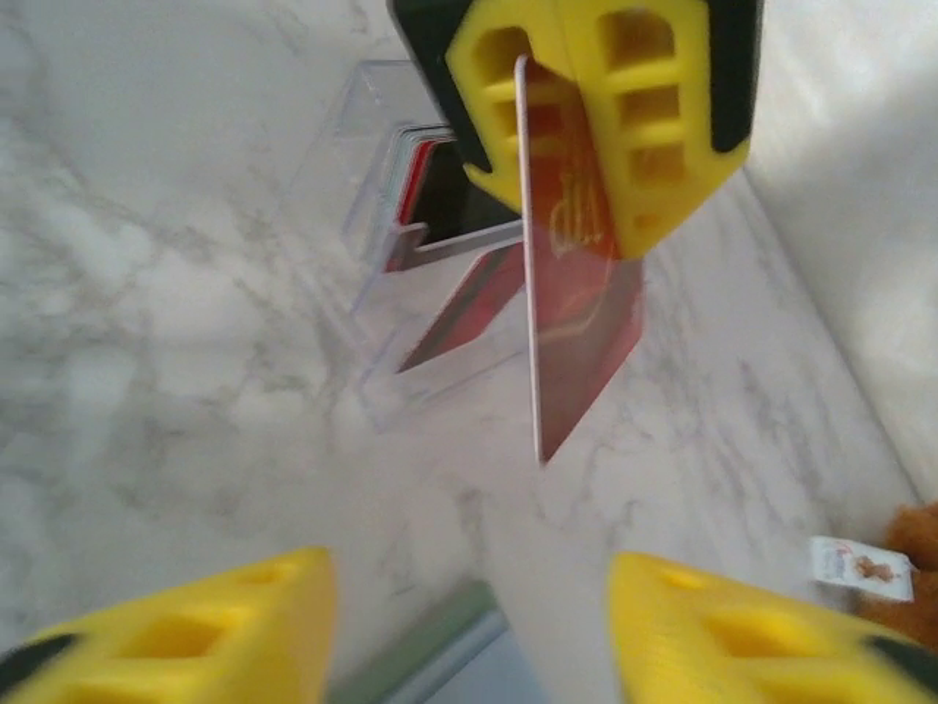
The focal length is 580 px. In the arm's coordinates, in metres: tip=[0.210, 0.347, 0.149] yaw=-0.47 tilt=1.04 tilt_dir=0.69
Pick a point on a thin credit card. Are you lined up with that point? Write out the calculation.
Thin credit card: at (584, 292)
Where the gripper would land if lowered straight down: (247, 615)
Gap right in the image ≈ 0.008 m
Gap up in the image ≈ 0.044 m
Image right, in the arm's axes = (cos(yaw), sin(yaw)) = (cos(-0.47), sin(-0.47)) = (0.892, -0.453)
Image up, in the arm's axes = (-sin(yaw), cos(yaw)) = (0.453, 0.892)
Move = gap right * image right + gap up * image up = 0.008 * (0.892, -0.453) + 0.044 * (0.453, 0.892) = (0.027, 0.036) m
Target = tip + move = (0.210, 0.347) + (0.027, 0.036) = (0.237, 0.383) m
Distance to move = sqrt(0.027^2 + 0.036^2) = 0.045 m
Lined up (within 0.02 m)? 0.045 >= 0.02, so no
